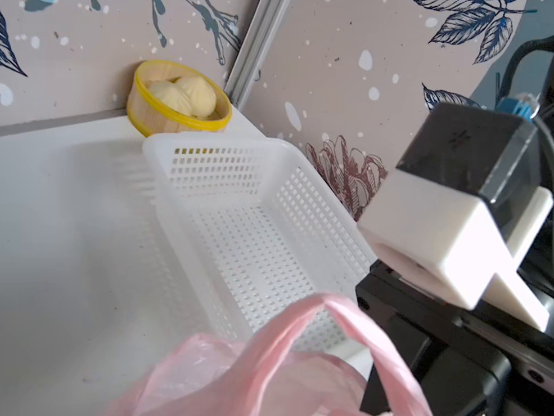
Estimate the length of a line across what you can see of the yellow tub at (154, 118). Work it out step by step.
Actual span ~ 16.9 cm
Opposite edges: (128, 99), (224, 93)
Apparent span = sqrt((224 - 128)**2 + (99 - 93)**2) = 96 px
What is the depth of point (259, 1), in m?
0.819
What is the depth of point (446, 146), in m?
0.103
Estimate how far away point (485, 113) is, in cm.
10.1
